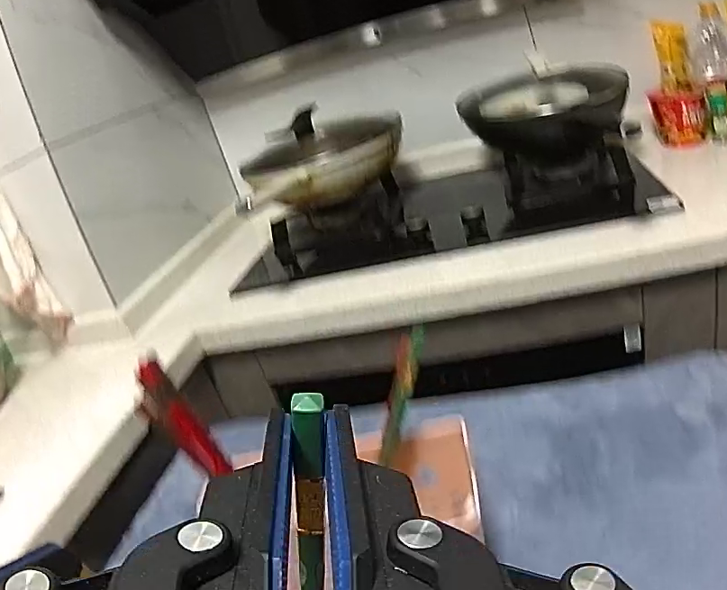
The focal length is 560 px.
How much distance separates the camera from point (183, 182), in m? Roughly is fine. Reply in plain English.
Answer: The camera sees point (183, 182) at a depth of 1.15 metres.
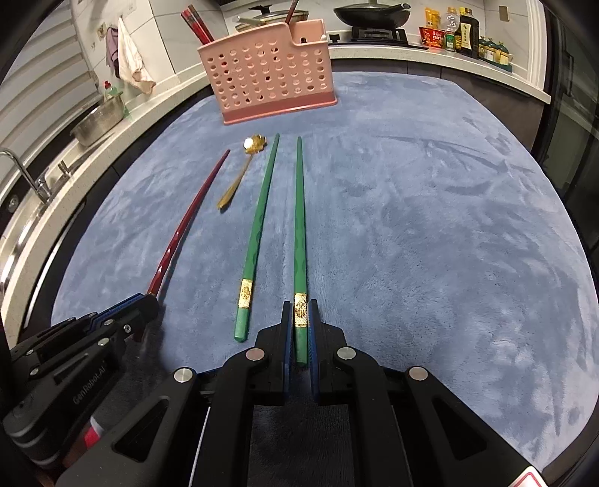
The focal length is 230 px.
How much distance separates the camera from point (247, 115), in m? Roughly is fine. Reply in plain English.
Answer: The camera sees point (247, 115) at a depth of 0.31 metres.
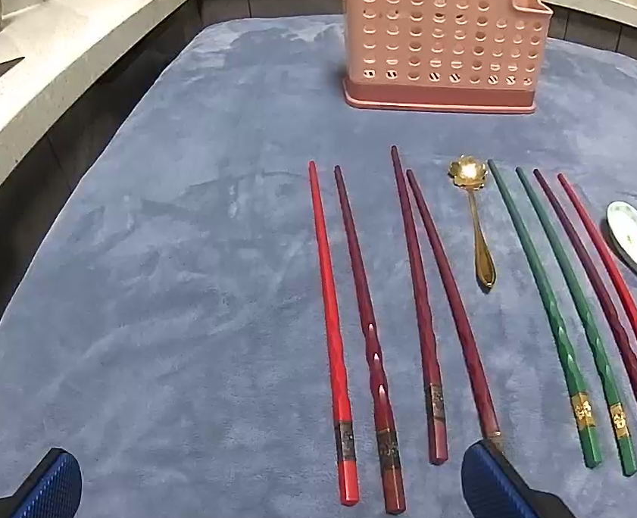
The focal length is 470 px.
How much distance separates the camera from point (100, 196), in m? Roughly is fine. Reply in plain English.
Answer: The camera sees point (100, 196) at a depth of 0.34 metres.
